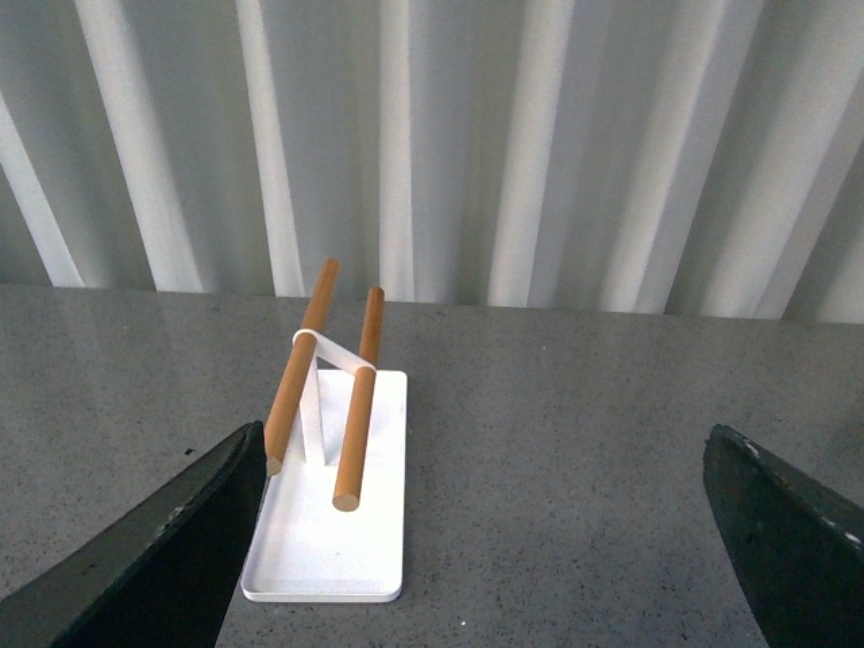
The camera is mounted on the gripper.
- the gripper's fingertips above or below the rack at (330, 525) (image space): Above.
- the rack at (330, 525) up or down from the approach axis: Down.
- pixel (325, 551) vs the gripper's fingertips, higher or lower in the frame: Lower.
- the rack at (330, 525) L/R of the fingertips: Left.
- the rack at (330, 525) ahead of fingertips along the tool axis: 7.8 in.
